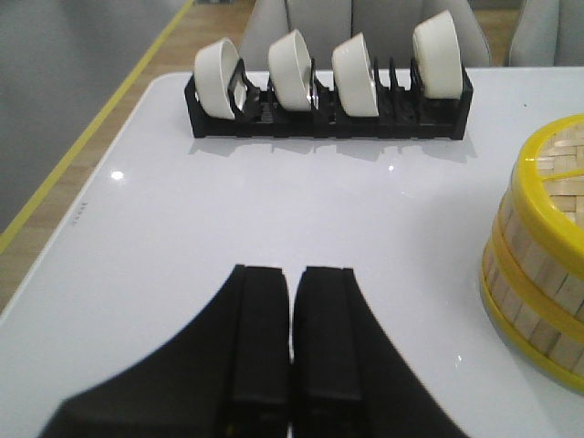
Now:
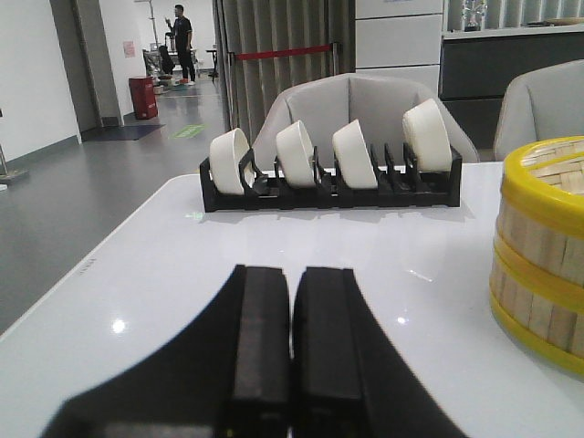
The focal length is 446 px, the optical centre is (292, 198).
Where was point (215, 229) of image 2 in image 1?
[206, 163]
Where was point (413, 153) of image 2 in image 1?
[421, 78]
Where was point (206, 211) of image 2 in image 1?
[195, 136]
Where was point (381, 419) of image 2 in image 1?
on the gripper
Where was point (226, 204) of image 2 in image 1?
[216, 130]
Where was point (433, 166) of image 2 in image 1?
[441, 94]
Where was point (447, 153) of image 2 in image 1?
[458, 82]
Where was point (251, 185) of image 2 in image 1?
[242, 106]
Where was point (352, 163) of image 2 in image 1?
[353, 92]
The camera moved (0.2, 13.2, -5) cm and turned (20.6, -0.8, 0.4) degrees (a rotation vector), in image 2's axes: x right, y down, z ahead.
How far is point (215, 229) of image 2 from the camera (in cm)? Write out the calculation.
Match in image 1: (206, 163)
Lens distortion: small
With the camera's turn undone = (206, 163) rotated by (-20.6, 0.8, -0.4) degrees = (210, 327)
Shift in y = 327 - 229 = 98 px
Pixels from centre = 327 - 198 = 129 px
Depth = (focal length * move down - pixels from centre * move ahead) / shift = (446 * 13.2 - 129 * (-5)) / 98 = (5887.2 - (-645)) / 98 = 6532.2 / 98 = 66.7 cm
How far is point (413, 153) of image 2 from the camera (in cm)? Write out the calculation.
Match in image 1: (421, 78)
Lens distortion: small
With the camera's turn undone = (421, 78) rotated by (-20.6, 0.8, -0.4) degrees = (424, 240)
Shift in y = 240 - 153 = 87 px
Pixels from centre = 240 - 198 = 42 px
Depth = (focal length * move down - pixels from centre * move ahead) / shift = (446 * 13.2 - 42 * (-5)) / 87 = (5887.2 - (-210)) / 87 = 6097.2 / 87 = 70.1 cm
